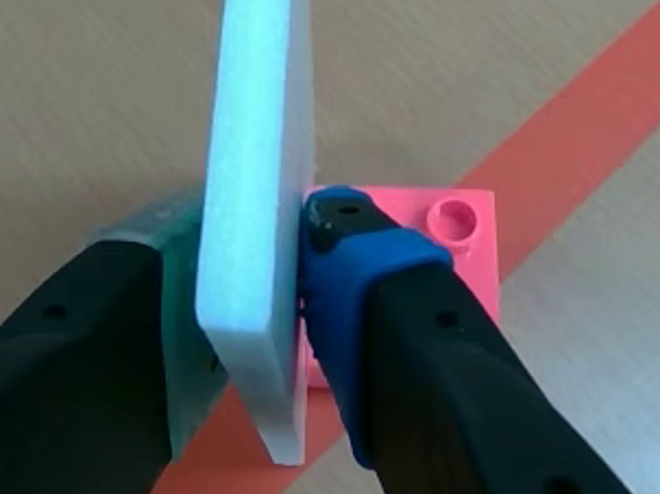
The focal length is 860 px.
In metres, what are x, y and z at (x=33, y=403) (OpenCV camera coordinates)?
(-0.026, 0.014, 0.077)

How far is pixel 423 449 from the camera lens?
0.263 ft

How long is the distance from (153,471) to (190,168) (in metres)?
0.078

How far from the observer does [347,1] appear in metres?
0.187

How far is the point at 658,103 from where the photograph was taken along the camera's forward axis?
0.599 ft

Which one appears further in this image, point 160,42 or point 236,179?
point 160,42

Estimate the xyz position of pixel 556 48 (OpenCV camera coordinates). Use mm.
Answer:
(50, -44, 186)

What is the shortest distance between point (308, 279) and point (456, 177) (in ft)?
0.252

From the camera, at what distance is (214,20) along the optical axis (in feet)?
0.600

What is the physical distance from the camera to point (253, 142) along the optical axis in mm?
75

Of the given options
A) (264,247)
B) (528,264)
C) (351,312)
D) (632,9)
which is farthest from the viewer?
(632,9)

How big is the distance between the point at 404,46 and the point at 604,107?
4.5 centimetres

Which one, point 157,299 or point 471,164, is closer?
point 157,299

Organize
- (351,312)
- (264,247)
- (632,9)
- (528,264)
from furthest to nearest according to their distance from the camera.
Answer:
(632,9), (528,264), (351,312), (264,247)

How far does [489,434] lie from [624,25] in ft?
0.484

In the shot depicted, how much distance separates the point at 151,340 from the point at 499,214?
92 millimetres

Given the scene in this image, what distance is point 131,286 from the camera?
3.71 inches

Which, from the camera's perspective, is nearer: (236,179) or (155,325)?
(236,179)

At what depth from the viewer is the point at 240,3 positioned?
0.077 m

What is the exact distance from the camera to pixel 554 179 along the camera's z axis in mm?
175

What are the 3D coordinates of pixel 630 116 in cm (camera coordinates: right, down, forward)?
(6.5, -2.8, 18.1)

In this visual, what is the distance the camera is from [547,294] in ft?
0.546

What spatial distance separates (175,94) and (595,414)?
104 mm
